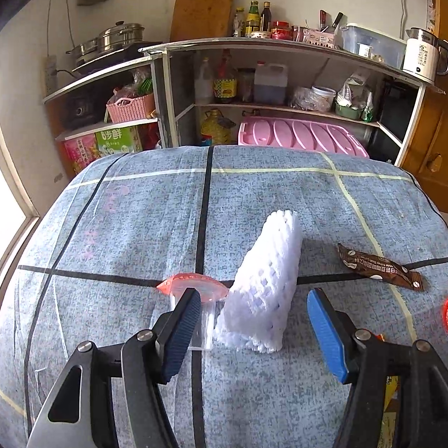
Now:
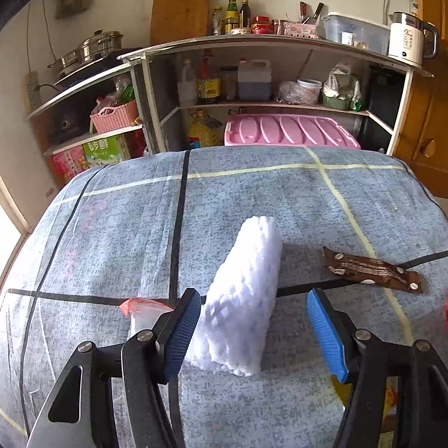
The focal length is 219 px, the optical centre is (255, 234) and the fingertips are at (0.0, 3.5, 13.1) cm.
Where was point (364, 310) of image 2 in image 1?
[372, 302]
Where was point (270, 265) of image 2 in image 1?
[292, 254]
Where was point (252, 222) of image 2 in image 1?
[277, 215]
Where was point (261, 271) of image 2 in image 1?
[285, 257]
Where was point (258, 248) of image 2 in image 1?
[284, 237]
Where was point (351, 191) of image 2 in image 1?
[362, 197]
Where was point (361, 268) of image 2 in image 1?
[370, 264]
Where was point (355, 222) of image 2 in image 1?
[366, 225]
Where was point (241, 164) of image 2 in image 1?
[262, 163]
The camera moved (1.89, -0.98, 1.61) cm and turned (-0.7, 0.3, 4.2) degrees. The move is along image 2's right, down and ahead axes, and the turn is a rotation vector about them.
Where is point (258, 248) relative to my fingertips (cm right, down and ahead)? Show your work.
Same point in image 1: (284, 237)
Lens distortion: small
Corrected for the turn = (284, 237) rotated by (0.7, -0.3, -4.2) degrees = (283, 232)
Shift in x = 283 - 258 = 25 px
Pixels from centre = 283 - 255 = 28 px
Depth = (focal length * move right - pixels from centre * move ahead) / shift = (219 * 1.89 - 28 * 1.61) / 25 = (413.91 - 45.08) / 25 = 368.83 / 25 = 14.8 cm
Right of the camera = (x - centre x) * depth / focal length = (258 - 255) * 14.8 / 219 = 0.2 cm
Down from the camera = (y - centre y) * depth / focal length = (248 - 234) * 14.8 / 219 = 0.9 cm
From the fingertips = (right, down, depth) - fingertips = (0.2, 0.9, 14.8) - (0.0, 3.5, 13.1) = (0.2, -2.6, 1.7) cm
Between the fingers? no
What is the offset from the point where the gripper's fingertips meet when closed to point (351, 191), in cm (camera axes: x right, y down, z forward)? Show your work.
Same point in image 1: (362, 197)
Lens distortion: too large to triangulate
Estimated depth ~ 23.2 cm
Right of the camera ~ 11.0 cm
Down from the camera ~ -5.0 cm
From the fingertips = (right, down, depth) - fingertips = (11.0, -5.0, 23.2) - (0.0, 3.5, 13.1) = (11.0, -8.5, 10.1) cm
Between the fingers? no
